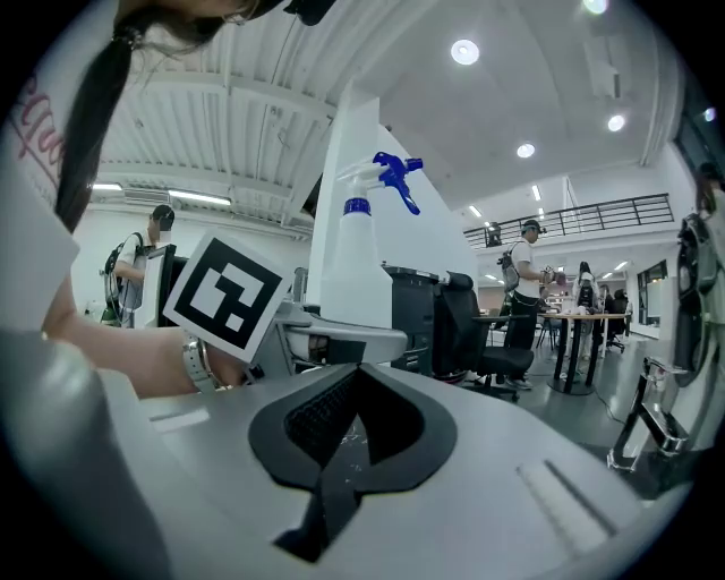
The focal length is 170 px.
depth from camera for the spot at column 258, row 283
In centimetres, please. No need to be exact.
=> It's about 9 cm away.
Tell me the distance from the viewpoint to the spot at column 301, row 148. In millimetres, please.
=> Around 1685 mm.
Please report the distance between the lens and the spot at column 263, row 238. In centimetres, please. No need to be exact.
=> The camera is 352 cm from the spot at column 263, row 238.
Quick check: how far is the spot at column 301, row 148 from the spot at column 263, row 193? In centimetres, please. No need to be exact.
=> About 106 cm apart.
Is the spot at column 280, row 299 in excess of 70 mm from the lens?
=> Yes
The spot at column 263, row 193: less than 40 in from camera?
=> No
